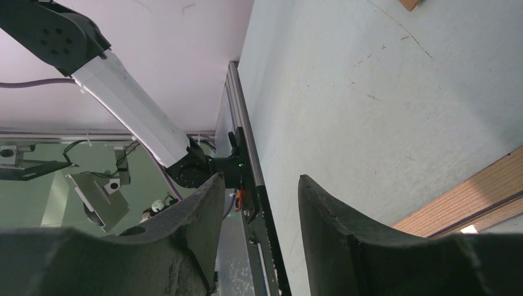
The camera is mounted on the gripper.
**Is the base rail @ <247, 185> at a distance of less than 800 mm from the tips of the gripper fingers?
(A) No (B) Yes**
(B)

